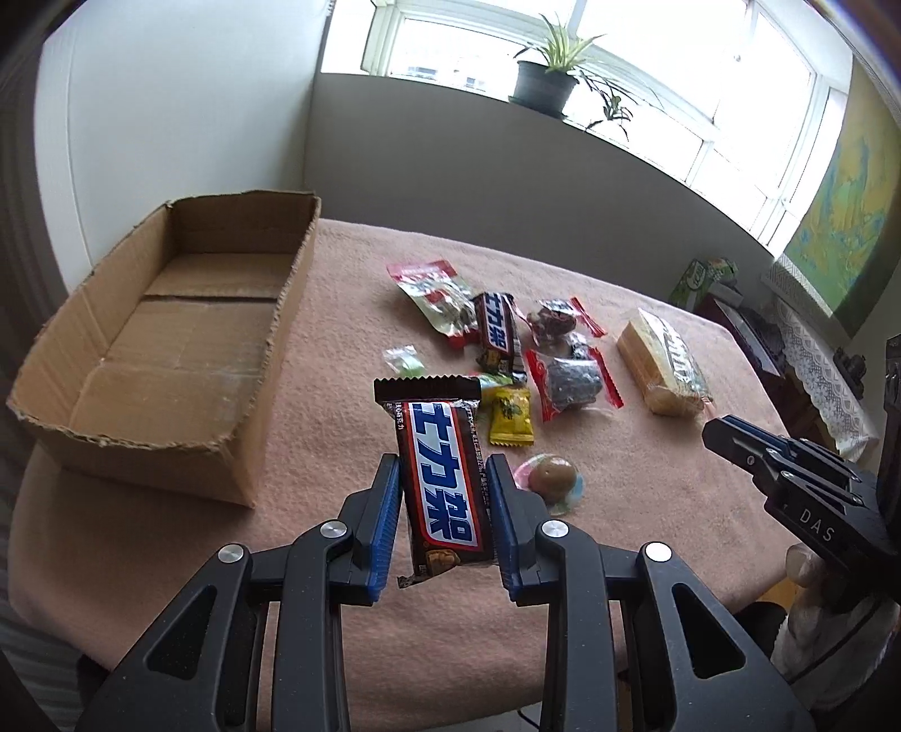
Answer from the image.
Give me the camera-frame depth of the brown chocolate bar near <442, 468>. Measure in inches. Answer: Approx. 4.2 inches.
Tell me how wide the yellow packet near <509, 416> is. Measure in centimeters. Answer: Approx. 2.6 centimeters.
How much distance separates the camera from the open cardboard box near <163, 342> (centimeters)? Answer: Approx. 18.7 centimeters.
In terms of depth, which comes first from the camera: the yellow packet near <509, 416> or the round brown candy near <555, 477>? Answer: The round brown candy.
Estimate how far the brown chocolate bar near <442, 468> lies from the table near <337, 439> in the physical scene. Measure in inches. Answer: Approx. 3.7 inches.
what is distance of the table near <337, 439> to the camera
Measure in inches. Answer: Approx. 7.2 inches.
